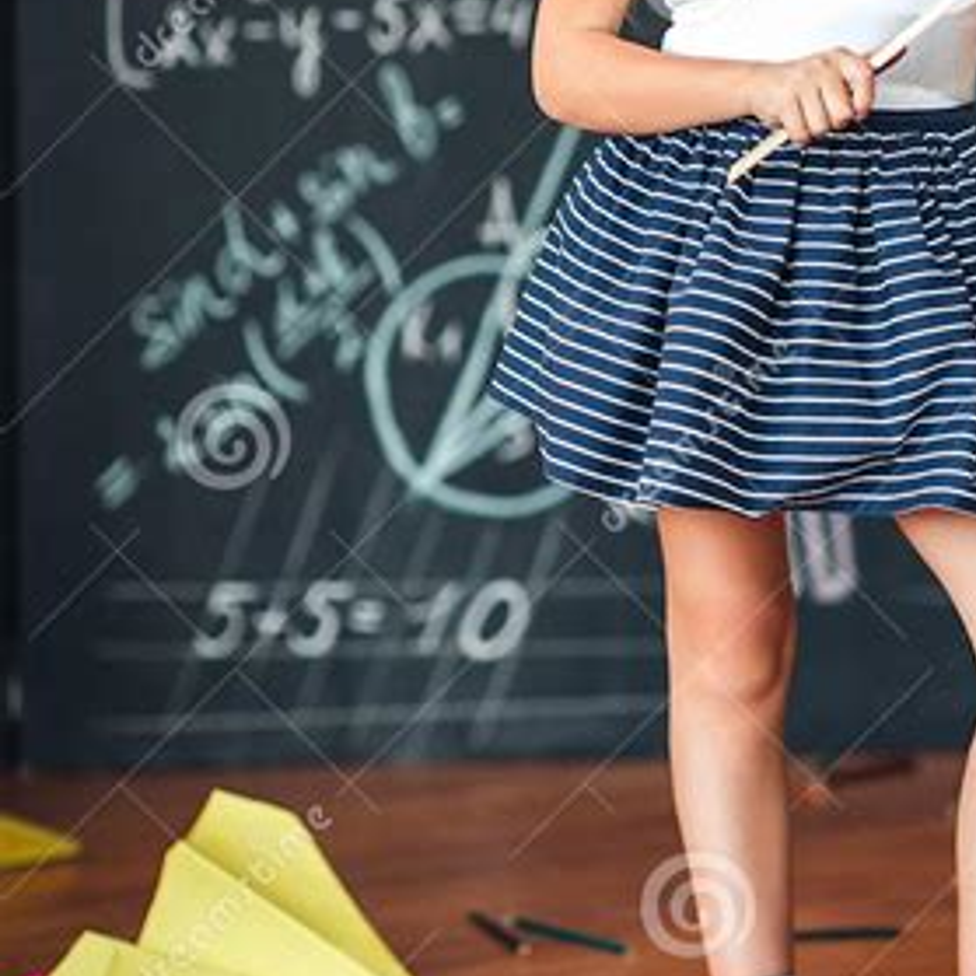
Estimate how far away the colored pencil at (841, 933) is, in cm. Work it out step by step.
Opposite edges: (795, 934), (899, 934)
True size parallel to the image plane ≈ 8.7 cm
Apparent size = 899 - 795 = 104 px
Focal length ≈ 3620 px
Distance = focal length * true size / apparent size = 3620 * 8.7 / 104 = 302.8 cm
